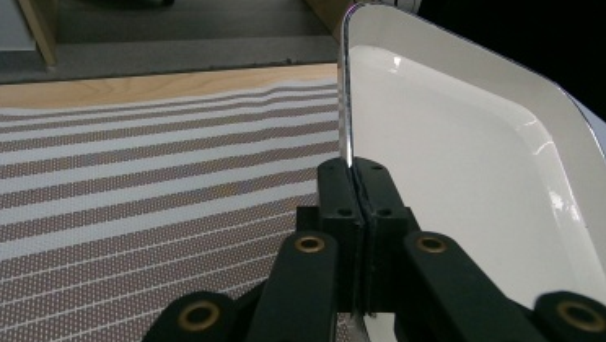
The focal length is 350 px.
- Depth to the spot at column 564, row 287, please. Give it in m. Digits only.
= 0.147
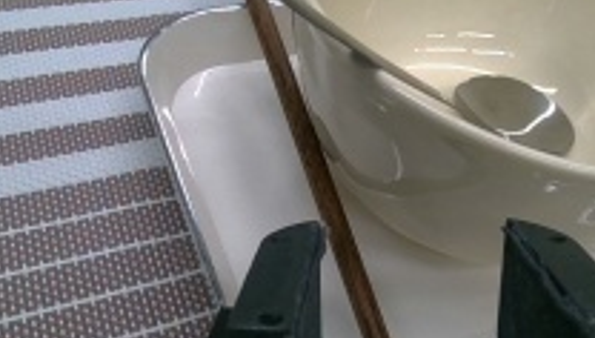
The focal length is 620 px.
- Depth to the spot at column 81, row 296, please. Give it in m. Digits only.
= 0.155
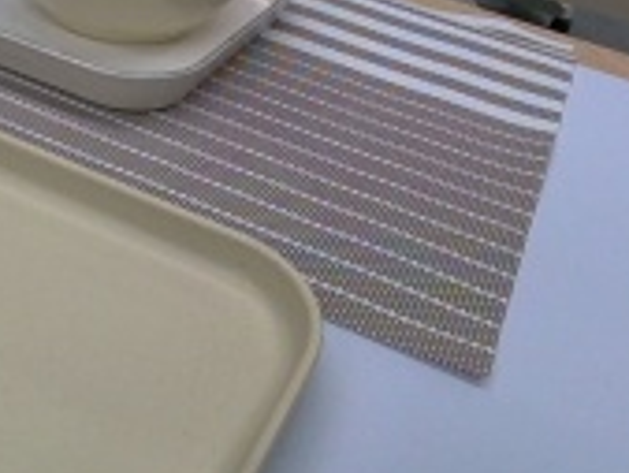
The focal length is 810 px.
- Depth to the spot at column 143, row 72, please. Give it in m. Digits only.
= 0.272
